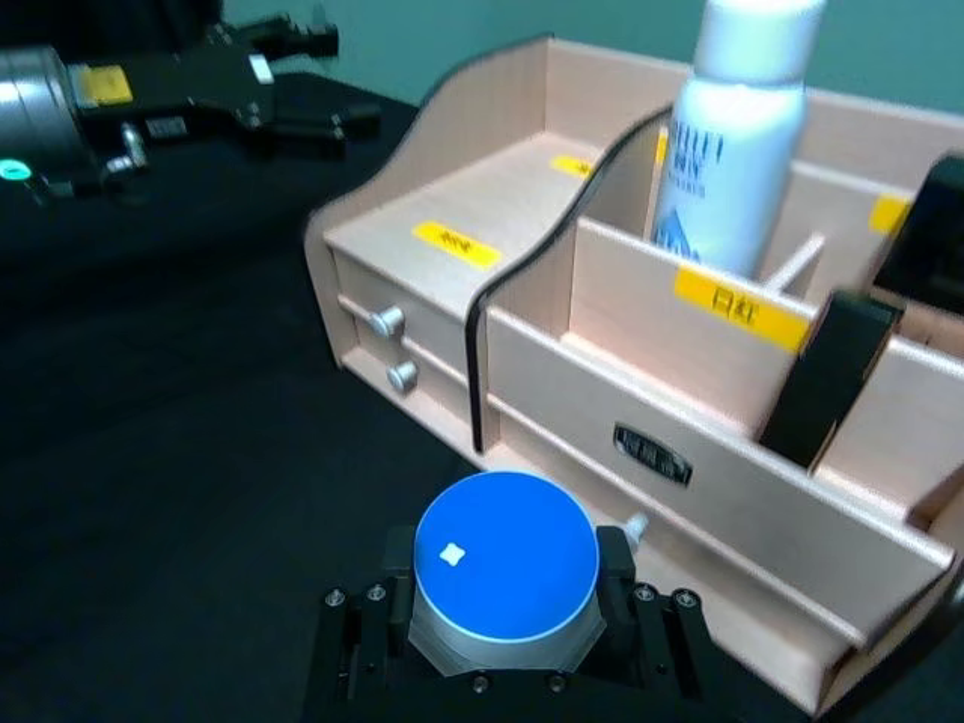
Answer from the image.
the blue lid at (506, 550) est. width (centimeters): 5
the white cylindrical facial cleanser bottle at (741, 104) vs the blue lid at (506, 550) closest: blue lid
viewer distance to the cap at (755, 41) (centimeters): 18
